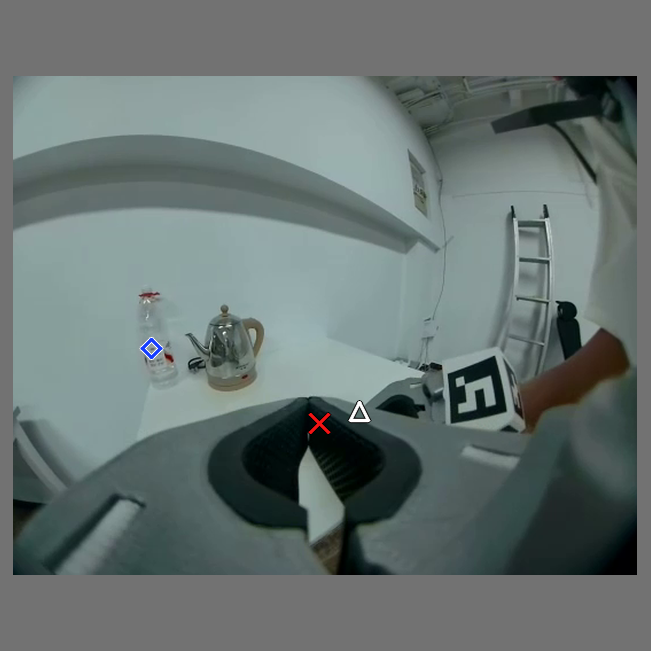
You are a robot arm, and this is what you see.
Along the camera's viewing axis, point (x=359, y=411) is 92 millimeters out.
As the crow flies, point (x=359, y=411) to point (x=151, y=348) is 561 millimeters.
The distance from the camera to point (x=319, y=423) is 94 millimeters.
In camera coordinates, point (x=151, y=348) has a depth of 348 millimeters.
